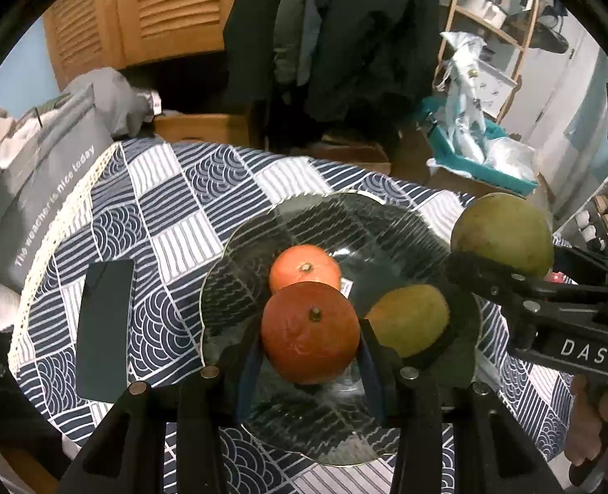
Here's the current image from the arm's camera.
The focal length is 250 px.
Q1. how much behind the spot at (181, 303) is the spot at (191, 75)
Give it in centimetres.
A1. 36.6 centimeters

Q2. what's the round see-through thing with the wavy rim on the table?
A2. It's a clear glass bowl or plate with a ribbed, scalloped edge.

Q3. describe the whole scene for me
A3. A gripper is closing around a reddish-orange round fruit over a glass dish on a round table with a blue and white patterned cloth. Another orange fruit and a yellow-green one are in the dish, and a second gripper on the right holds a greenish round fruit. A dark flat slab and a grey bag are on the left, with dark clothes, a louvered wooden cabinet and a teal bin in the background.

Q4. How far back from the lens is the flat black phone-like slab at pixel (103, 332) (centimetres)?
A4. 18.5 centimeters

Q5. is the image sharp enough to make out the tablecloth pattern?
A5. Yes, the pattern is clear.

